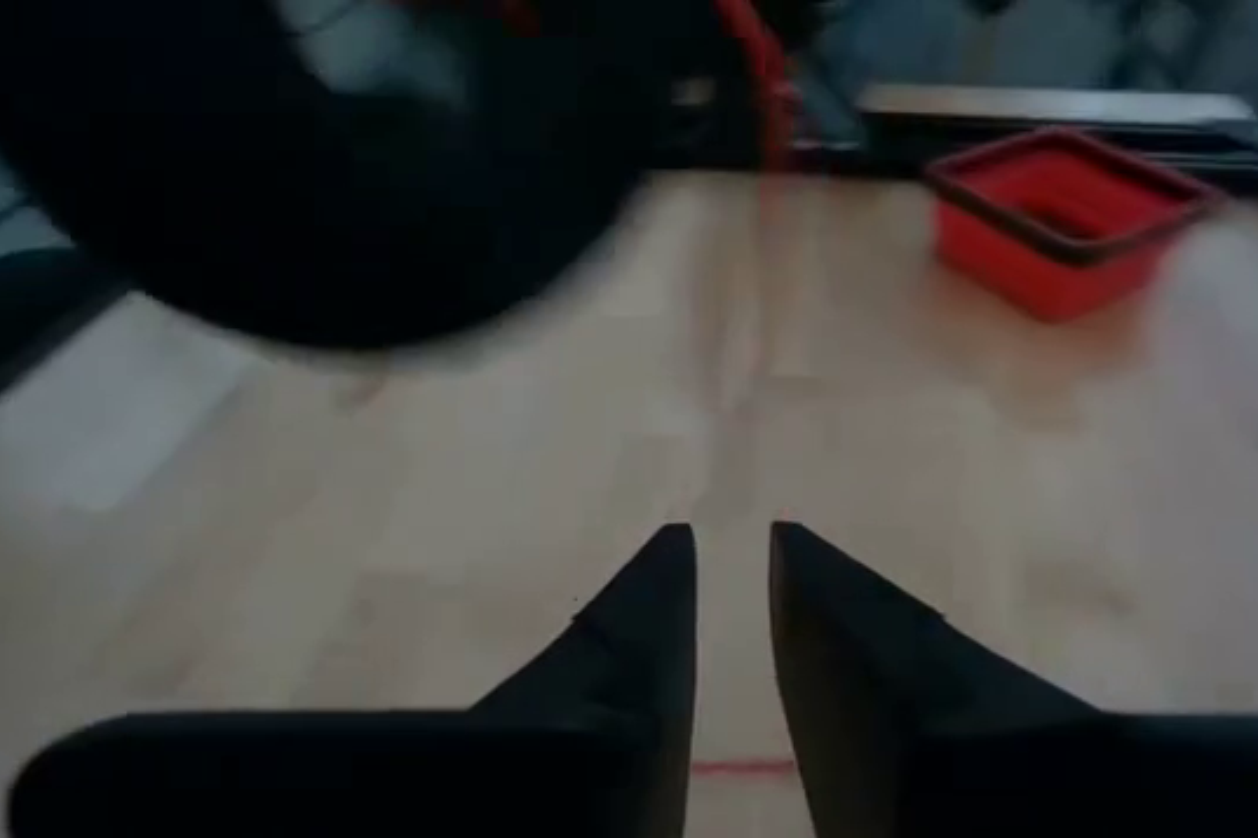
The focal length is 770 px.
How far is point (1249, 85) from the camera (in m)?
2.549
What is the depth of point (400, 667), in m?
0.279
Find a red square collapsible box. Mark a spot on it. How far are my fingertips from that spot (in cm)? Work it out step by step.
Where the fingertips would meet: pixel (732, 556), depth ≈ 10.9 cm
Red square collapsible box: pixel (1031, 242), depth ≈ 39.5 cm
Forward = object depth − fingertip depth = 39.5 − 10.9 = 28.6 cm
Right of the fingertips ≈ 18.4 cm
Down from the fingertips ≈ -11.4 cm
Straight-line distance = √(forward² + right² + down²) = √(28.6² + 18.4² + (-11.4)²) = 35.9 cm
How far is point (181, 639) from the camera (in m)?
0.290
